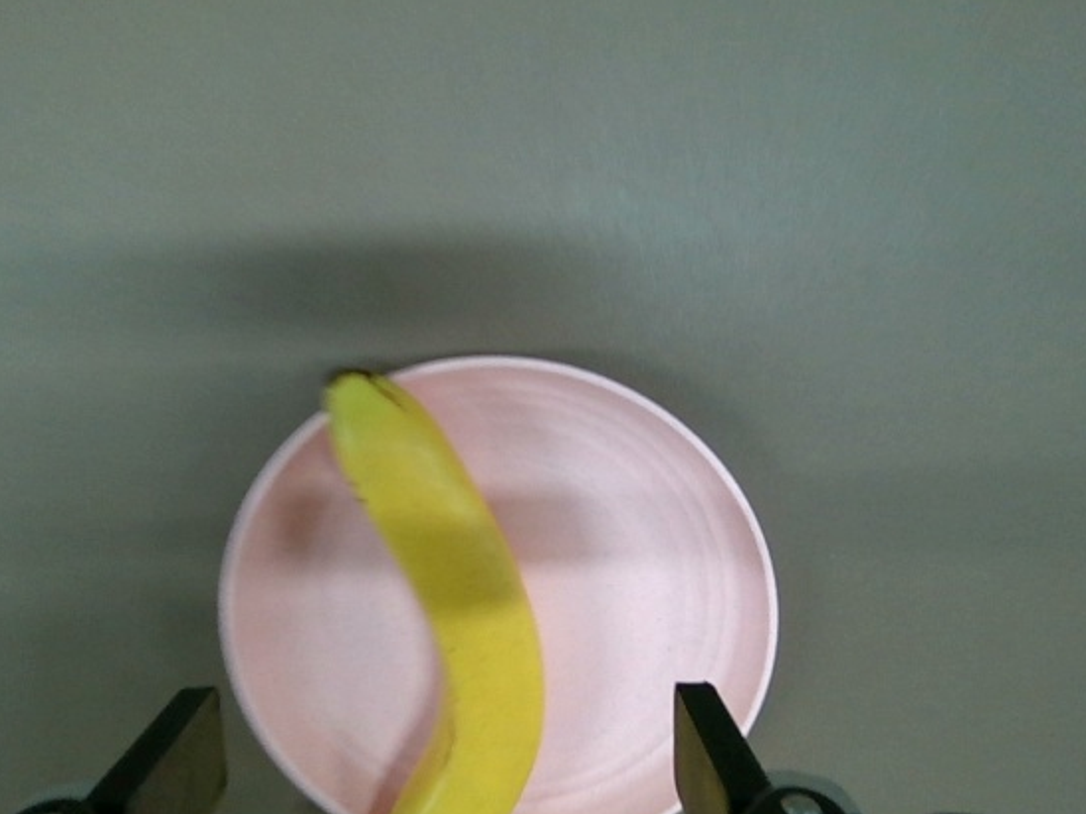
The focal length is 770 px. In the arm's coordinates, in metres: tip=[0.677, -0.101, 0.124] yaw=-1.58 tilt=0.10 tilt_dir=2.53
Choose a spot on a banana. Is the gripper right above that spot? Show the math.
Banana: pixel (468, 620)
Where the gripper would land: (480, 552)
Error right in the image: about -0.004 m
Error up in the image: about -0.023 m
Image right, in the arm's axes = (cos(yaw), sin(yaw)) = (cos(-1.58), sin(-1.58)) = (-0.009, -1.000)
Image up, in the arm's axes = (-sin(yaw), cos(yaw)) = (1.000, -0.009)
Move = error right * image right + error up * image up = -0.004 * (-0.009, -1.000) + (-0.023) * (1.000, -0.009) = (-0.023, 0.004) m
New position = tip + move = (0.677, -0.101) + (-0.023, 0.004) = (0.654, -0.097) m
Length of the move = sqrt((-0.023)^2 + 0.004^2) = 0.023 m
Lined up (within 0.02 m)? 0.023 >= 0.02, so no
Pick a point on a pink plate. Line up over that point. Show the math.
Pink plate: pixel (635, 579)
Where the gripper would land: (480, 552)
Error right in the image: about 0.055 m
Error up in the image: about -0.022 m
Image right, in the arm's axes = (cos(yaw), sin(yaw)) = (cos(-1.58), sin(-1.58)) = (-0.009, -1.000)
Image up, in the arm's axes = (-sin(yaw), cos(yaw)) = (1.000, -0.009)
Move = error right * image right + error up * image up = 0.055 * (-0.009, -1.000) + (-0.022) * (1.000, -0.009) = (-0.022, -0.055) m
New position = tip + move = (0.677, -0.101) + (-0.022, -0.055) = (0.655, -0.156) m
Length of the move = sqrt((-0.022)^2 + (-0.055)^2) = 0.059 m
Lined up already (within 0.02 m)? 0.059 >= 0.02, so no
